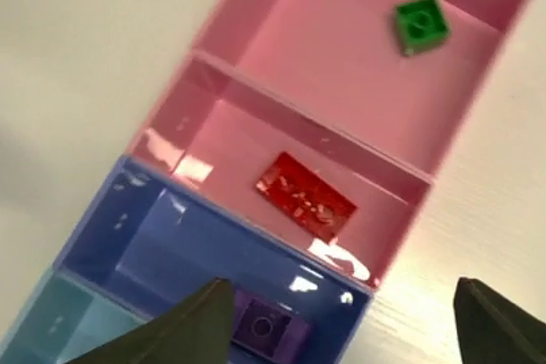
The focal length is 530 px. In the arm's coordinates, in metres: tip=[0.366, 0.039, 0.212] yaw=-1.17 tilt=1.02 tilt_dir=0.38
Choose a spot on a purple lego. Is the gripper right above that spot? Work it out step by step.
Purple lego: at (272, 333)
Going straight down, the gripper lands at: (333, 297)
Error right in the image ≈ -0.039 m
Error up in the image ≈ -0.024 m
Image right, in the arm's axes = (cos(yaw), sin(yaw)) = (cos(-1.17), sin(-1.17)) = (0.390, -0.921)
Image up, in the arm's axes = (-sin(yaw), cos(yaw)) = (0.921, 0.390)
Move = error right × image right + error up × image up = -0.039 × (0.390, -0.921) + (-0.024) × (0.921, 0.390) = (-0.037, 0.027) m
New position = tip + move = (0.366, 0.039) + (-0.037, 0.027) = (0.329, 0.066) m
Length of the move = √((-0.037)² + 0.027²) = 0.046 m
Lined up (within 0.02 m)? 0.046 ≥ 0.02, so no
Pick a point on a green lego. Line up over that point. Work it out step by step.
Green lego: at (419, 22)
Going straight down, the gripper lands at: (333, 297)
Error right in the image ≈ 0.061 m
Error up in the image ≈ 0.196 m
Image right, in the arm's axes = (cos(yaw), sin(yaw)) = (cos(-1.17), sin(-1.17)) = (0.390, -0.921)
Image up, in the arm's axes = (-sin(yaw), cos(yaw)) = (0.921, 0.390)
Move = error right × image right + error up × image up = 0.061 × (0.390, -0.921) + 0.196 × (0.921, 0.390) = (0.204, 0.020) m
New position = tip + move = (0.366, 0.039) + (0.204, 0.020) = (0.570, 0.059) m
Length of the move = √(0.204² + 0.020²) = 0.205 m
Lined up already (within 0.02 m)? 0.205 ≥ 0.02, so no
